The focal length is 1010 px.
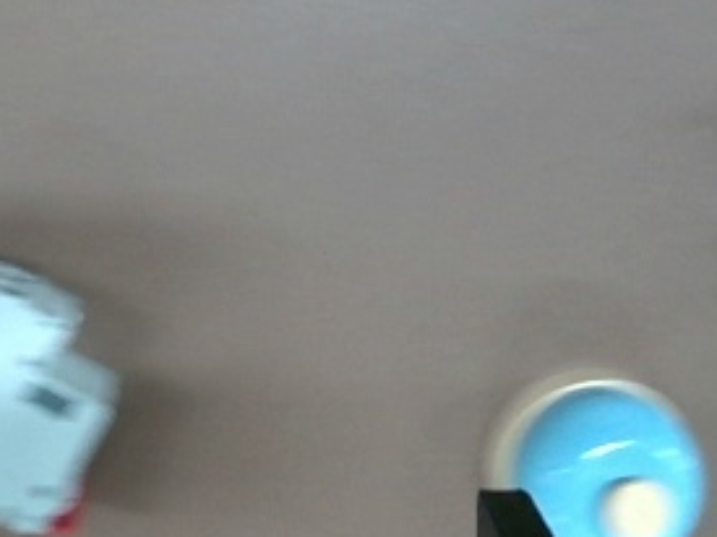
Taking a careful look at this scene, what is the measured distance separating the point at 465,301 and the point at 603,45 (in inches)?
3.76

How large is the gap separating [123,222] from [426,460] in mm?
129

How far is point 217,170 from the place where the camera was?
0.321 meters

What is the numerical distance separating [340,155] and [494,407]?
100 mm

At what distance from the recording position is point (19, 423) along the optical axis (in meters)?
0.290

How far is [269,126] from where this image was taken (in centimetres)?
32.1

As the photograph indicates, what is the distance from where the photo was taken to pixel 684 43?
0.339m

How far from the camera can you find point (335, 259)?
0.334m

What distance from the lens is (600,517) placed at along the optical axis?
12.85 inches

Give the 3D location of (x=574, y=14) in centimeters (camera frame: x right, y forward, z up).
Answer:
(7.0, 33.1, 8.3)

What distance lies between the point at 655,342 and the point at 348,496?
116 millimetres

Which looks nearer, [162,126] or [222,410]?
[162,126]

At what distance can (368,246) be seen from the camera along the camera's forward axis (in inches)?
13.18

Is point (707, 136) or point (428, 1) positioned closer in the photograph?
point (428, 1)

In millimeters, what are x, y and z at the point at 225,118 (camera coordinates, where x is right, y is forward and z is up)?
(-43, 318, 48)

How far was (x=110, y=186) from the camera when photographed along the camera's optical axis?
0.316 meters

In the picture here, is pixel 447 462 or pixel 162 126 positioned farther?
pixel 447 462

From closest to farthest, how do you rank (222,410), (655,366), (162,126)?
(162,126) < (222,410) < (655,366)

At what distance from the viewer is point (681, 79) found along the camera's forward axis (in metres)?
0.341

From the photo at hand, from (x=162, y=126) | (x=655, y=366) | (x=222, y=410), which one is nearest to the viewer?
(x=162, y=126)

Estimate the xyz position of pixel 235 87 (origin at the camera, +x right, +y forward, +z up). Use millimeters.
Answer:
(-39, 316, 58)

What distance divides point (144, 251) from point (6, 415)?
0.220 feet
